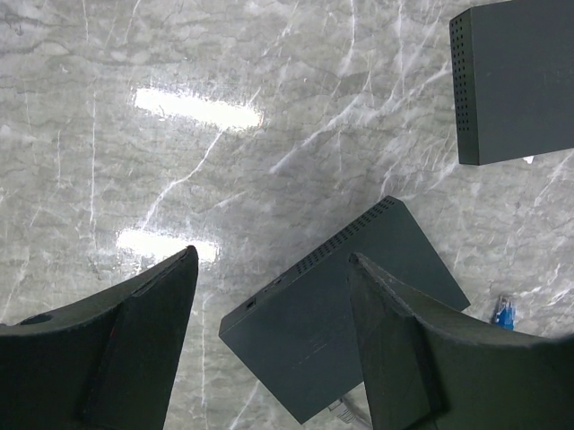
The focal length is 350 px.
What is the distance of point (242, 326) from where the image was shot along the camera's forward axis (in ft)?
0.811

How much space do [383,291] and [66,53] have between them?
0.246m

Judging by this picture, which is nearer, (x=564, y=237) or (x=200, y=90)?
(x=200, y=90)

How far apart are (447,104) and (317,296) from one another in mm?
166

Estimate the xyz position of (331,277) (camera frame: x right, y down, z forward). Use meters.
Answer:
(0.032, 0.042, 0.244)

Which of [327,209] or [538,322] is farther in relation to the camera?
[538,322]

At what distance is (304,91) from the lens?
241 mm

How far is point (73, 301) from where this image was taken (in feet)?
0.848

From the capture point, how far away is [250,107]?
9.48 inches

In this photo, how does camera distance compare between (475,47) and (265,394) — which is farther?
(265,394)

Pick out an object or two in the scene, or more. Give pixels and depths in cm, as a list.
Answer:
- grey plug (345, 413): 28.6 cm
- table (271, 255): 26.4 cm

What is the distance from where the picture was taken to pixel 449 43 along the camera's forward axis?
243 mm

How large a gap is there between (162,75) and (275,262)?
0.152 metres

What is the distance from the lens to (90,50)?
225mm

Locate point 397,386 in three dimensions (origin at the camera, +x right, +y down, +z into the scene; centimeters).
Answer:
(2.7, 4.1, 8.5)

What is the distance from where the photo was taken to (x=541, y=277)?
0.940 feet

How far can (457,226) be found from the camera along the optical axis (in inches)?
10.67

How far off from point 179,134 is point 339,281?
150 millimetres
